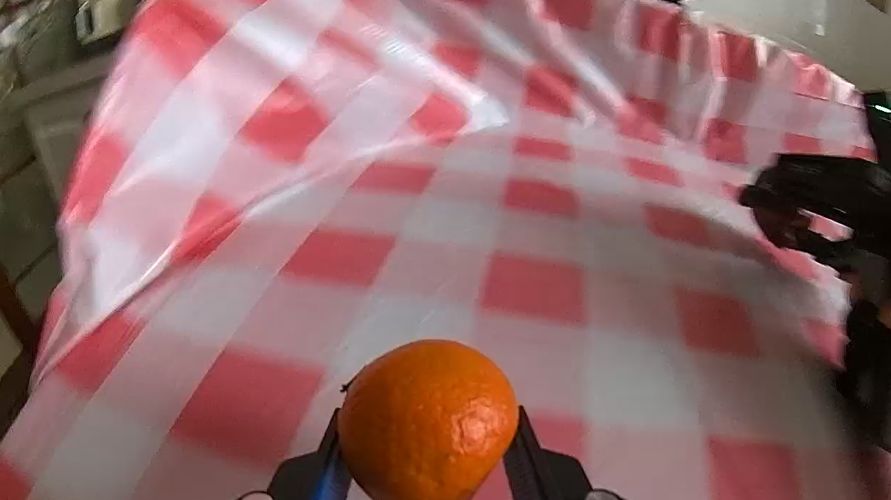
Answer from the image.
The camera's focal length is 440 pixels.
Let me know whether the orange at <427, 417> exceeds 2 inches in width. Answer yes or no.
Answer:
No
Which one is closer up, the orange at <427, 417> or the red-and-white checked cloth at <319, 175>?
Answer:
The orange
